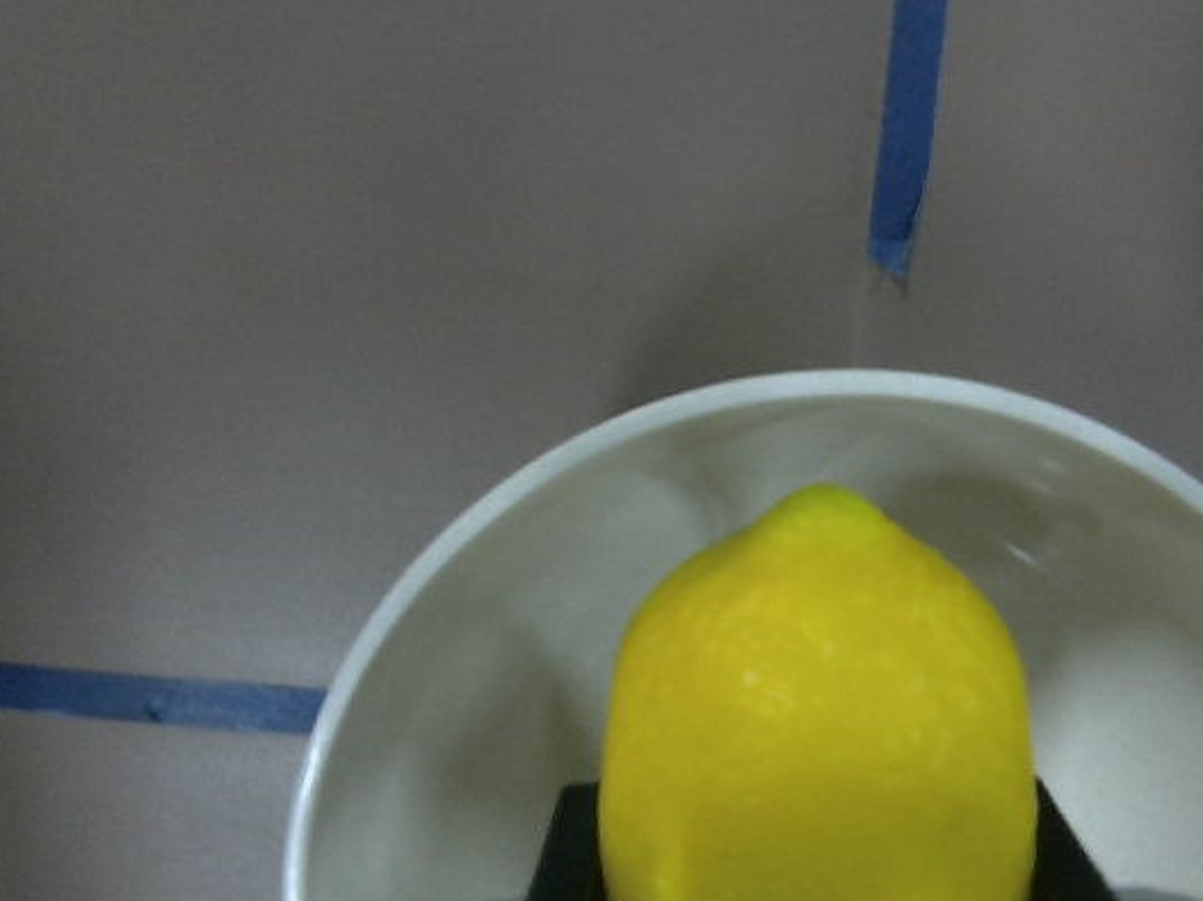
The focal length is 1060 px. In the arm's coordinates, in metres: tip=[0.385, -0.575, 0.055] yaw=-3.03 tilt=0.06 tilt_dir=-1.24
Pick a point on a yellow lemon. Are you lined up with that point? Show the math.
Yellow lemon: pixel (822, 774)
Where the gripper would land: (798, 838)
Error right in the image ~ 0.001 m
Error up in the image ~ 0.022 m
Image right, in the arm's axes = (cos(yaw), sin(yaw)) = (cos(-3.03), sin(-3.03)) = (-0.994, -0.111)
Image up, in the arm's axes = (-sin(yaw), cos(yaw)) = (0.111, -0.994)
Move = error right * image right + error up * image up = 0.001 * (-0.994, -0.111) + 0.022 * (0.111, -0.994) = (0.001, -0.022) m
Target = tip + move = (0.385, -0.575) + (0.001, -0.022) = (0.386, -0.597) m
Distance to move = sqrt(0.001**2 + (-0.022)**2) = 0.022 m
Lined up (within 0.02 m)? 0.022 >= 0.02, so no
